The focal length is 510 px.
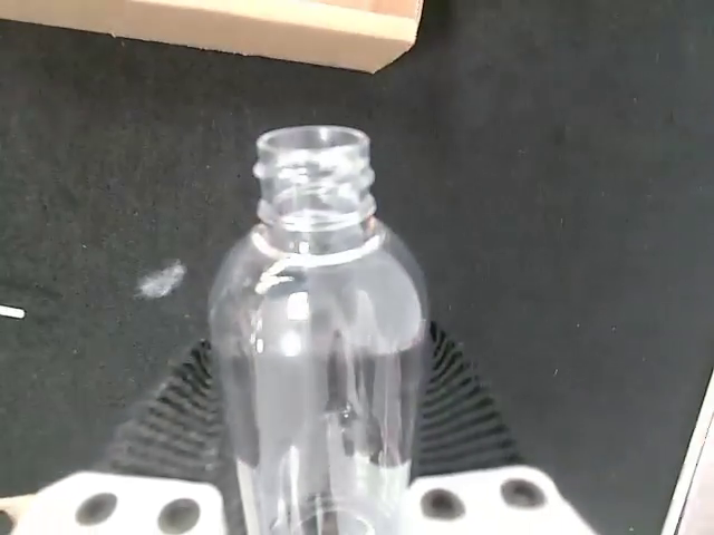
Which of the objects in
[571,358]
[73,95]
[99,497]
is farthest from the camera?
[571,358]

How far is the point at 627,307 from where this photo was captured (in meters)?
0.254

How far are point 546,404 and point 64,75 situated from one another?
257 millimetres

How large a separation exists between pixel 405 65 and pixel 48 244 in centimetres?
16.1

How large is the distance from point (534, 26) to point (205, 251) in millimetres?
172

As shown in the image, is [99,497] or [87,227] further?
[87,227]

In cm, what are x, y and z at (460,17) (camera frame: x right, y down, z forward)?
(4.6, -10.3, 21.4)

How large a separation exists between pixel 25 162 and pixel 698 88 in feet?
0.980

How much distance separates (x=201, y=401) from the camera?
0.321 feet

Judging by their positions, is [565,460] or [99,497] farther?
[565,460]

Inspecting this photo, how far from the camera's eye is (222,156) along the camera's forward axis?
0.675ft

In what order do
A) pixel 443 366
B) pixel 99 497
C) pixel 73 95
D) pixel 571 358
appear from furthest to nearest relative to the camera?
pixel 571 358 > pixel 73 95 > pixel 443 366 > pixel 99 497

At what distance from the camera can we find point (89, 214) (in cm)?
20.1

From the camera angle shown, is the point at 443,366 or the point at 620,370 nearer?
the point at 443,366

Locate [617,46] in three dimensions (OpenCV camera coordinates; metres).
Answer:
(0.121, -0.098, 0.231)

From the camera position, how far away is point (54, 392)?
0.210 metres

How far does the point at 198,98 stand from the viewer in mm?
200

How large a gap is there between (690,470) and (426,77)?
10.16 inches

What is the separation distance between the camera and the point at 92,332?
0.209 meters

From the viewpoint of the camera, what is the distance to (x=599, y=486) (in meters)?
0.270

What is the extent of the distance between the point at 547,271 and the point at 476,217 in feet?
0.148

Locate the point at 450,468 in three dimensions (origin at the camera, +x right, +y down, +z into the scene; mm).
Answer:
(17, 35, 85)

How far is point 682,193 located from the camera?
250mm
